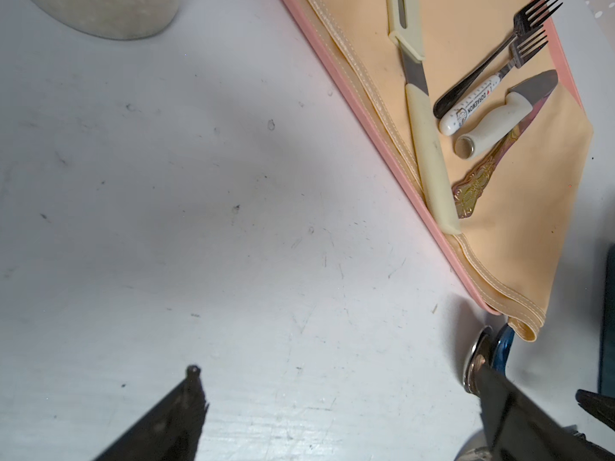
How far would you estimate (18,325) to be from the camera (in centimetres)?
12.5

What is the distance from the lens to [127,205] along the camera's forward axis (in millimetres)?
138

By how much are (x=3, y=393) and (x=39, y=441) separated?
0.87 inches

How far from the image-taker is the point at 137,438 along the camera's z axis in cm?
7.6

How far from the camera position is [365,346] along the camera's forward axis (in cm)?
18.6

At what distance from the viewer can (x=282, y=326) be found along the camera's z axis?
0.541ft

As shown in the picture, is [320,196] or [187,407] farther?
[320,196]

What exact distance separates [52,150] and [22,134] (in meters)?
0.010

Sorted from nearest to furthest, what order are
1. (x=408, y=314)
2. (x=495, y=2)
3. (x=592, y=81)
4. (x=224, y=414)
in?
(x=224, y=414) < (x=408, y=314) < (x=495, y=2) < (x=592, y=81)

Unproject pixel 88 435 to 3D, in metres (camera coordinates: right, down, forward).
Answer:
(-0.088, 0.079, 0.133)

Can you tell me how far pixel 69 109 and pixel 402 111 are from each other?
178 millimetres

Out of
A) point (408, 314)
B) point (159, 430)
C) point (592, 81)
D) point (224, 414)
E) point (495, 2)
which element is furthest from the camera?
point (592, 81)

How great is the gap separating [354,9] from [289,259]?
15.3cm

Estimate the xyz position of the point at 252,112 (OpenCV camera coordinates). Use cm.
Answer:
(-2.9, -6.0, 15.9)

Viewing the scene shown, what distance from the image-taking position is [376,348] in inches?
7.47

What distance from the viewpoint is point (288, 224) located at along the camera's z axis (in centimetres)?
16.7

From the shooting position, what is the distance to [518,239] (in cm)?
23.9

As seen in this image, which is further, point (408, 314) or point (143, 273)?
point (408, 314)

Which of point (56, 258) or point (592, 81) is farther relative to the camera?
point (592, 81)

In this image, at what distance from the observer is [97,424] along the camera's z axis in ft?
0.439

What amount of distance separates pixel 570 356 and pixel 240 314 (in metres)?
0.369

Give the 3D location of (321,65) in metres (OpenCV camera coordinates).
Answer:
(0.009, -0.095, 0.176)

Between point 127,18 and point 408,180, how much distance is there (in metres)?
0.162
